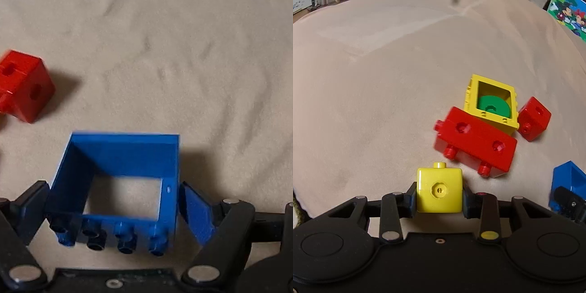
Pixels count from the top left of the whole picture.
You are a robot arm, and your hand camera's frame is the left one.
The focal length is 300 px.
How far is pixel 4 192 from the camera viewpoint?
0.200 metres

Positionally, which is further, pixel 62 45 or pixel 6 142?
pixel 62 45

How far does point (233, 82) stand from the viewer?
235 millimetres

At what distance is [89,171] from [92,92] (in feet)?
0.253

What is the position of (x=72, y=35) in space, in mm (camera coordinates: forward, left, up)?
(271, 70, 105)

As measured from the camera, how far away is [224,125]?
8.49 inches

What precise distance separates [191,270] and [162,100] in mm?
177

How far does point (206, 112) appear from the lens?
22.2cm

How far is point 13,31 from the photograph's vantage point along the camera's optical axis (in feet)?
0.944

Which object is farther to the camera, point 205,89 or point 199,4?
point 199,4

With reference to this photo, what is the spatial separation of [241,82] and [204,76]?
3.2 centimetres

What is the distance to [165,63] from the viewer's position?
246mm

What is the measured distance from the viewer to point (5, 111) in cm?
20.9

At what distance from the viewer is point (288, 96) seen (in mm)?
228

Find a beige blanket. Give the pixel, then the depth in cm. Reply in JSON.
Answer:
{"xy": [189, 26], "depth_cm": 26.9}

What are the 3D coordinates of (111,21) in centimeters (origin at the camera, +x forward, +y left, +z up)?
(27.7, 3.3, 12.1)

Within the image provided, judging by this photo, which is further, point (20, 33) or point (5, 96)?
point (20, 33)

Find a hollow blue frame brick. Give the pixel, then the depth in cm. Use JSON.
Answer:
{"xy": [116, 164], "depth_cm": 18.6}

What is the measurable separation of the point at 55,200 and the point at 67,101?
0.379 feet
